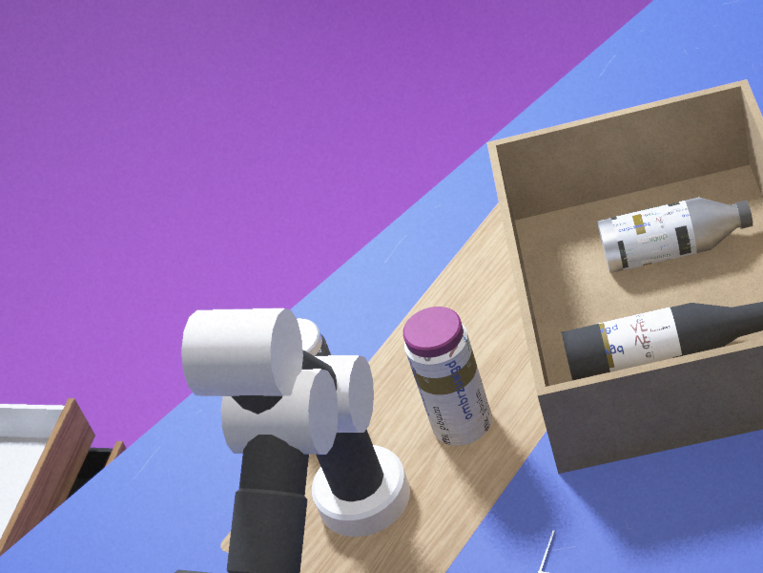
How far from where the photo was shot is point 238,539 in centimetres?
134.1

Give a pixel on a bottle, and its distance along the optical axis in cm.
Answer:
[670,231], 173.7 cm

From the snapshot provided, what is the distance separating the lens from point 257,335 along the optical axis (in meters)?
1.31

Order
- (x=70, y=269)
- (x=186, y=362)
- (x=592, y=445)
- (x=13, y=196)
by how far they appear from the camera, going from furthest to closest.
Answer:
(x=13, y=196) > (x=70, y=269) > (x=592, y=445) > (x=186, y=362)

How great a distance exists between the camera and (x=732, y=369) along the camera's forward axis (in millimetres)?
1519

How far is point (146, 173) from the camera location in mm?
3699

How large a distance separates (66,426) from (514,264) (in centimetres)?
112.8

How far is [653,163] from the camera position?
1.84m

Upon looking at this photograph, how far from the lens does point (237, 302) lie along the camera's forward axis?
10.819ft

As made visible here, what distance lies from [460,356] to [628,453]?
195mm

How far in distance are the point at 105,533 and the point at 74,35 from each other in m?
2.74

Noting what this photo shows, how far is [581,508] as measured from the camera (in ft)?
5.14

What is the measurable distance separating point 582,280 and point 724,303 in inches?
6.50

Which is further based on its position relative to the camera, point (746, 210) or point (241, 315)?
point (746, 210)

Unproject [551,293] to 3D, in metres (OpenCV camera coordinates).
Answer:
(0.192, 0.008, 1.785)

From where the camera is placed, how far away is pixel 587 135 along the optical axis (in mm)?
1810

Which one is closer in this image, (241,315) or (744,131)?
(241,315)

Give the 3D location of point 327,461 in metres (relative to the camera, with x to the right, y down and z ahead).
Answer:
(-0.053, 0.172, 1.560)
